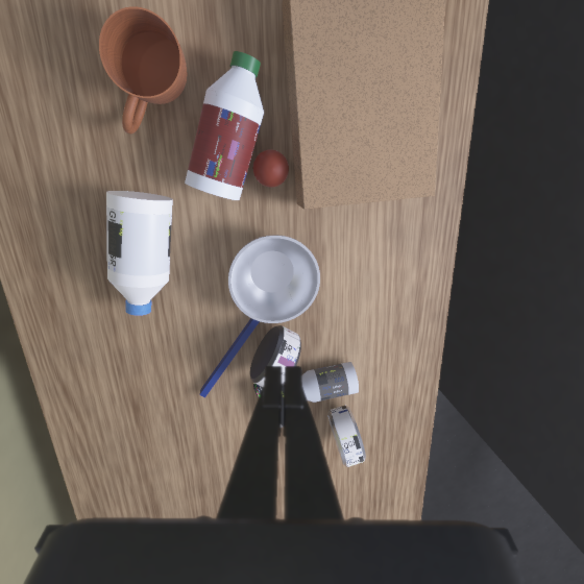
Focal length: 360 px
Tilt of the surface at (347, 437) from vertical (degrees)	51
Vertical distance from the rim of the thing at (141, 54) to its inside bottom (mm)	55
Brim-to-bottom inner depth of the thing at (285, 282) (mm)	41
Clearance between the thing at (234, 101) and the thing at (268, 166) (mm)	6
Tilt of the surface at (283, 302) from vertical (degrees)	41
